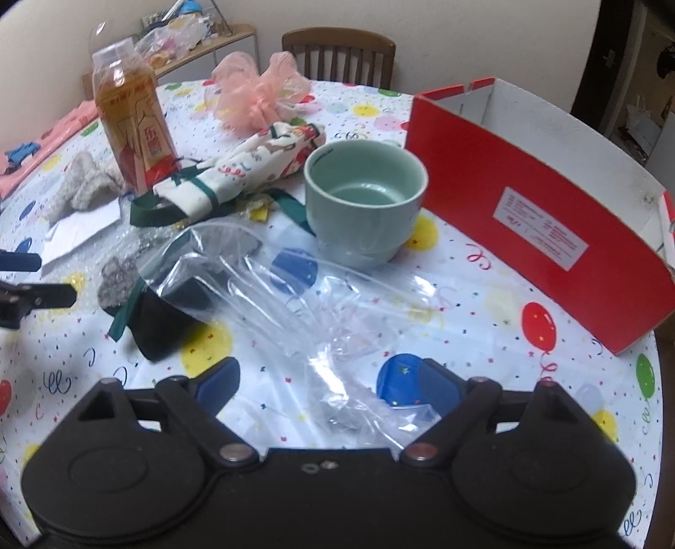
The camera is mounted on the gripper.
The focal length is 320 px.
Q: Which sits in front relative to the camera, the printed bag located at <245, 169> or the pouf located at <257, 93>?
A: printed bag
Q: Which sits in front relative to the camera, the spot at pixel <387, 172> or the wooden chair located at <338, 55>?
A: spot at pixel <387, 172>
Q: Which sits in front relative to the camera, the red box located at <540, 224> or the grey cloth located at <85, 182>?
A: red box
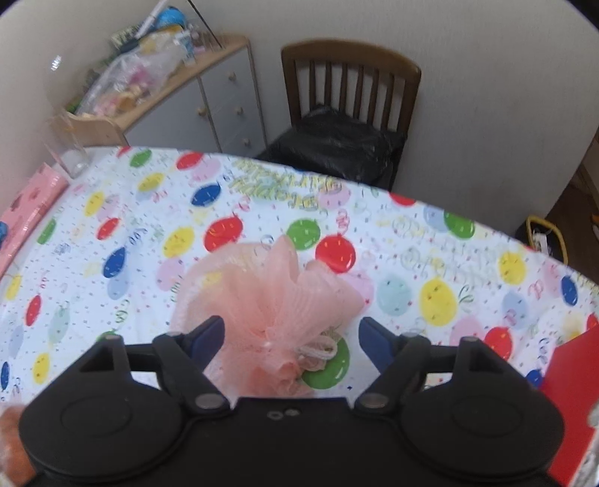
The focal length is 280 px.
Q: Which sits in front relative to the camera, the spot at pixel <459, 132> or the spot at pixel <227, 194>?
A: spot at pixel <227, 194>
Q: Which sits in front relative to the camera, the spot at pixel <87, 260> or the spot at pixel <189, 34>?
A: spot at pixel <87, 260>
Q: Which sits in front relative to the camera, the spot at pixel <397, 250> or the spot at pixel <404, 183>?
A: spot at pixel <397, 250>
